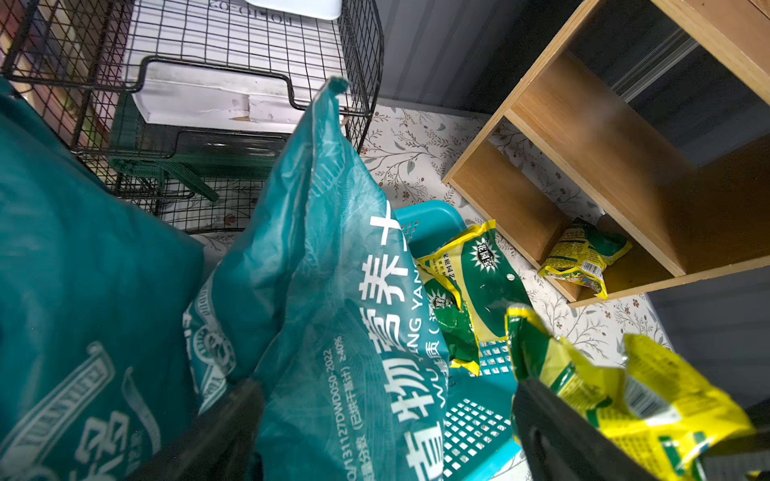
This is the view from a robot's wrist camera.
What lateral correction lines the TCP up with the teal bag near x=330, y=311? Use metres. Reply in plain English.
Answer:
The lateral offset of the teal bag near x=330, y=311 from the gripper fingertips is 0.03 m left.
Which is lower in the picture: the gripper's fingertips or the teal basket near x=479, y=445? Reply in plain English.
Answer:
The teal basket near x=479, y=445 is lower in the picture.
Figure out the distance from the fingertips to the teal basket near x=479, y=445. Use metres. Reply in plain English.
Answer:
The distance separating the teal basket near x=479, y=445 from the fingertips is 0.25 m.
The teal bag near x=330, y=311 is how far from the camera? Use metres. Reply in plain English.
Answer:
In camera coordinates, the teal bag near x=330, y=311 has a depth of 0.15 m.
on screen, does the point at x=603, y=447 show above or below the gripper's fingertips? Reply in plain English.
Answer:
In the picture, the point at x=603, y=447 is below the gripper's fingertips.
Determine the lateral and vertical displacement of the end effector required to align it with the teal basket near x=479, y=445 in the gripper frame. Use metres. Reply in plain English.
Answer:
To line the gripper up with the teal basket near x=479, y=445 in its own frame, it should move 0.10 m right and 0.21 m down.
